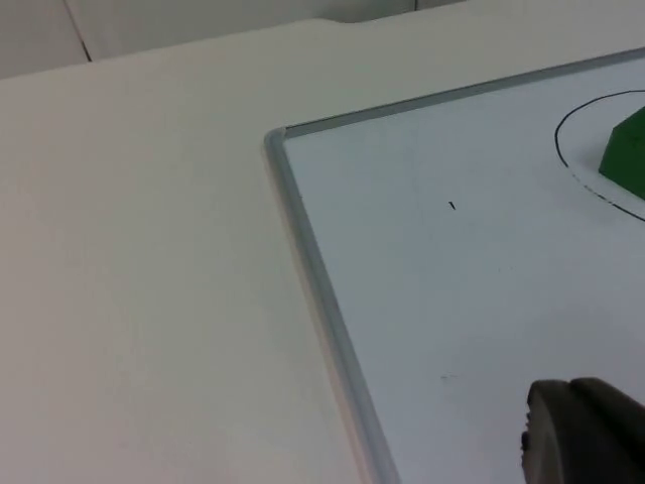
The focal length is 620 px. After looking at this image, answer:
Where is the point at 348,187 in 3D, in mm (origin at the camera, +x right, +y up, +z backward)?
(19, 58, -547)

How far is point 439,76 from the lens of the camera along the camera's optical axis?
2.123ft

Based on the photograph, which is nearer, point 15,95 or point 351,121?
point 351,121

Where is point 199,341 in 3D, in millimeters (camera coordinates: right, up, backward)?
(-93, -65, -454)

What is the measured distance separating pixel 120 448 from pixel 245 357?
99 mm

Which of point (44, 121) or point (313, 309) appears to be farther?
point (44, 121)

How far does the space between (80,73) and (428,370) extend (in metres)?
0.517

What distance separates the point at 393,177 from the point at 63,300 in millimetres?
291

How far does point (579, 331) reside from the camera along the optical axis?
438 mm

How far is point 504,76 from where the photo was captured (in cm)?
64.0

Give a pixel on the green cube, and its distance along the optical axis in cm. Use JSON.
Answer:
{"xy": [627, 155], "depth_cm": 50.7}

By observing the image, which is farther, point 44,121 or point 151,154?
point 44,121

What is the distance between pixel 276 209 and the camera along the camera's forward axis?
537 mm

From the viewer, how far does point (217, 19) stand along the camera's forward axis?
72.2 centimetres

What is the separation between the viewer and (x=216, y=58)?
27.38 inches

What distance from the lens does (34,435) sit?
41.4 centimetres

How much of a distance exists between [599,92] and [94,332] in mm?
509

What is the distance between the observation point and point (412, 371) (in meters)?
0.426
